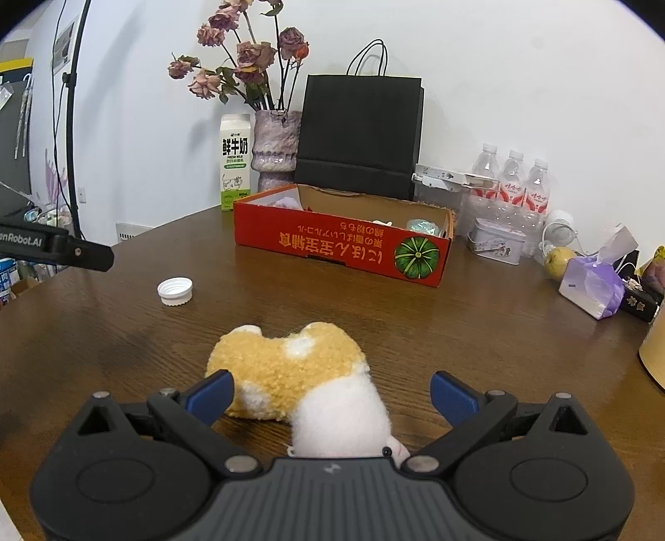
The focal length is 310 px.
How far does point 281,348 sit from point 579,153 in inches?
29.12

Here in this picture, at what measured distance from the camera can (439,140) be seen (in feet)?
1.940

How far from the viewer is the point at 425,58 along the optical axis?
51.0 cm

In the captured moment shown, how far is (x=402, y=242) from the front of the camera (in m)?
0.380

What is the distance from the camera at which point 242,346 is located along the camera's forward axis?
179 mm

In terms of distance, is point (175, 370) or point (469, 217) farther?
point (469, 217)

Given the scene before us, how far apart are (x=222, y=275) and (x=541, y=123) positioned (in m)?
0.703

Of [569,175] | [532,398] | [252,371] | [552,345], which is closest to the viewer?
[252,371]

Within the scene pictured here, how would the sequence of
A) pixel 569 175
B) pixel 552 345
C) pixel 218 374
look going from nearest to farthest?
pixel 218 374, pixel 552 345, pixel 569 175

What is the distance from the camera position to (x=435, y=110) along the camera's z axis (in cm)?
56.3

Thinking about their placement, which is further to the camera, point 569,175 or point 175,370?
point 569,175

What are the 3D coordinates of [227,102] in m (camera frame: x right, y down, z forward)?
(-0.302, -0.566, 0.718)

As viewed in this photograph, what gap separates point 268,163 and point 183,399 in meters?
0.640

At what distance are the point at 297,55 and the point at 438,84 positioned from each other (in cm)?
32.1

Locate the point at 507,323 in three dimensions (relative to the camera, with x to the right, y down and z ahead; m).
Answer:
(0.210, 0.027, 0.331)

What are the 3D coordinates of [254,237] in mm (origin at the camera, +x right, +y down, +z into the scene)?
(-120, -96, 455)

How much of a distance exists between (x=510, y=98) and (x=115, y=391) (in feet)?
2.653

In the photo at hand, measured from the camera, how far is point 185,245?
0.462 m

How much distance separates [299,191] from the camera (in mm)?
628

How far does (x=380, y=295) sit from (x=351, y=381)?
0.211 meters

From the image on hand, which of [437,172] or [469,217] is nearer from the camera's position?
[437,172]

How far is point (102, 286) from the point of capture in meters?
0.327

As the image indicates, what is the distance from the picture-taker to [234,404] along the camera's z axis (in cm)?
17.0
